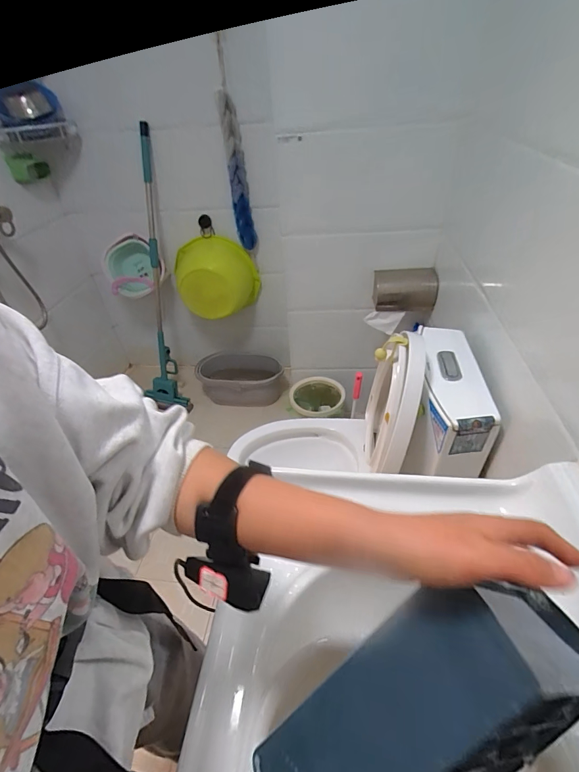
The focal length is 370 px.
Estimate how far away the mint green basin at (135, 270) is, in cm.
172.6
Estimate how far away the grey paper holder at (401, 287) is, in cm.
133.2
